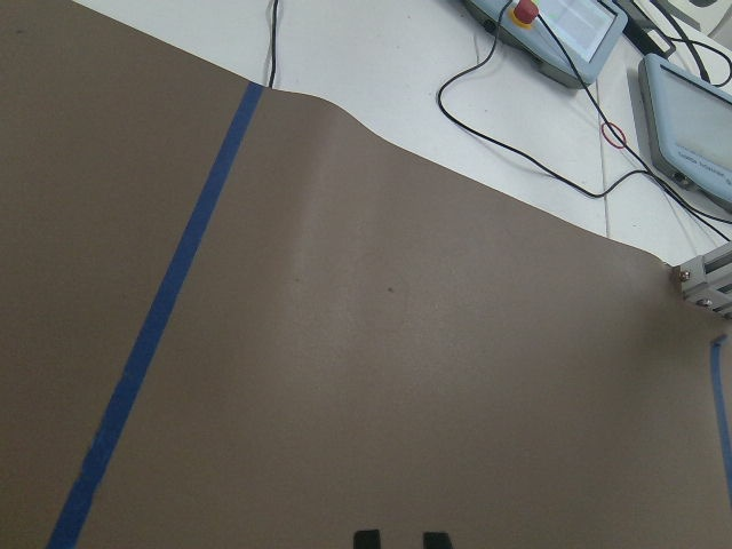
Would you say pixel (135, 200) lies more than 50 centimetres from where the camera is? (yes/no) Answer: no
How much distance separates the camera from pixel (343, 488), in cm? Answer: Its depth is about 26.8 centimetres.
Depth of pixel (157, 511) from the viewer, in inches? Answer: 9.2 inches, roughly.
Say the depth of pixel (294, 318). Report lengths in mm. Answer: Somewhere near 298 millimetres.
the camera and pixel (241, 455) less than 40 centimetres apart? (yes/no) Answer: yes
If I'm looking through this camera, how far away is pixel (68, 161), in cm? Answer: About 28.5 centimetres from the camera.
